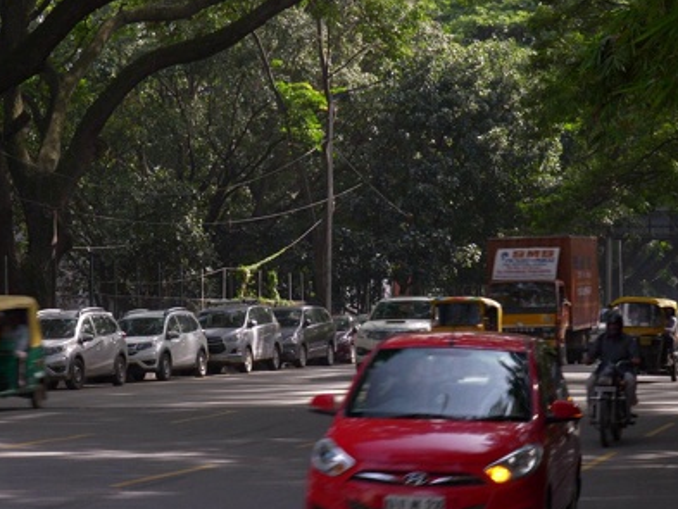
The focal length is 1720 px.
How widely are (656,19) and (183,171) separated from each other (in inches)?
2101

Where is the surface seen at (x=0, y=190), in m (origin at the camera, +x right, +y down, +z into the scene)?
(-8.25, -1.56, 42.14)

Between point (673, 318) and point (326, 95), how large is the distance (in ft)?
70.5

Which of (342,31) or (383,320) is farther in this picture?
(342,31)

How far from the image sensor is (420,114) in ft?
215

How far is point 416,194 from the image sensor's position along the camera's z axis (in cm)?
6509

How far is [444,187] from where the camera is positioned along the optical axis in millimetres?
65465

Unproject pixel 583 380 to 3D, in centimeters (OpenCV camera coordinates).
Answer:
(553, 284, 3886)

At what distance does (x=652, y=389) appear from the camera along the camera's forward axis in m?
36.3

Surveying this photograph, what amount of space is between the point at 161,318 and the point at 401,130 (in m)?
24.9

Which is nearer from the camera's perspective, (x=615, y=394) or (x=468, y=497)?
(x=468, y=497)

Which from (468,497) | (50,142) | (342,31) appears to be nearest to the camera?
(468,497)

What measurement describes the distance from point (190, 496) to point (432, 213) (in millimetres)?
50196

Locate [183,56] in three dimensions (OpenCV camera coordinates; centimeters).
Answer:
(-358, -458, 3988)

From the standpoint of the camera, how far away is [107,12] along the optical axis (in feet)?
187

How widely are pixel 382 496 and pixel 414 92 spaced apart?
5535cm

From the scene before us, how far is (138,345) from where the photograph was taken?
1640 inches

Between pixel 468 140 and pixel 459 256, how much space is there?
444 centimetres

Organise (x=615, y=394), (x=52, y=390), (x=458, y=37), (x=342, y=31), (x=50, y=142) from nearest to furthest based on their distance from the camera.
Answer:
(x=615, y=394), (x=52, y=390), (x=50, y=142), (x=342, y=31), (x=458, y=37)

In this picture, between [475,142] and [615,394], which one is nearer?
[615,394]

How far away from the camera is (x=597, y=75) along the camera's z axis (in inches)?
548

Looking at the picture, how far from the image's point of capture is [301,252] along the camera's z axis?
6795cm

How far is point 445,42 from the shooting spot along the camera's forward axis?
6848 cm
